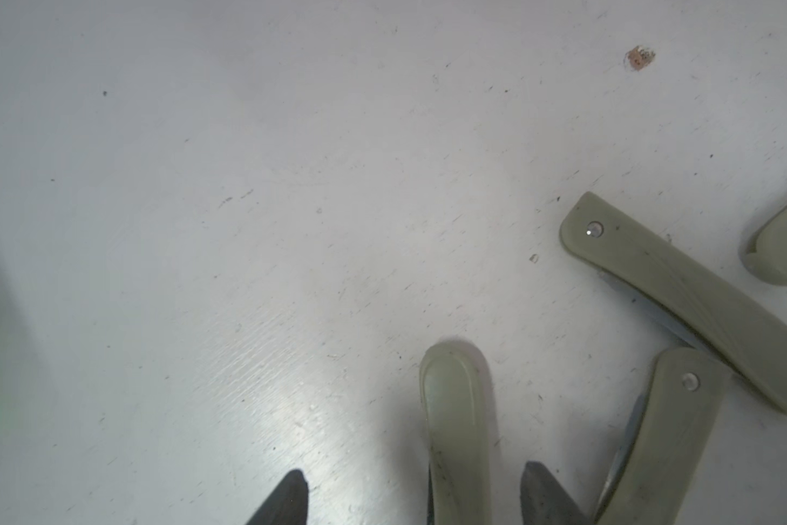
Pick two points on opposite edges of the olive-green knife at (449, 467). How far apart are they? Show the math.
Real size ≈ 2.1 cm
Edges: (428, 468), (490, 466)
Size in the image = √((490 - 428)² + (468 - 466)²) = 62 px
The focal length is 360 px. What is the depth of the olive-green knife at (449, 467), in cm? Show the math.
Distance from the camera = focal length · real size / size in the image = 360 · 2.1 / 62 = 12.2 cm
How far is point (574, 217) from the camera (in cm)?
14.0
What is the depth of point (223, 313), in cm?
15.3
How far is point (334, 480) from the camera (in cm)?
13.3
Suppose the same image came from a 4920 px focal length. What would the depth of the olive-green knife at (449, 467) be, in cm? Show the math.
Distance from the camera = focal length · real size / size in the image = 4920 · 2.1 / 62 = 166.6 cm
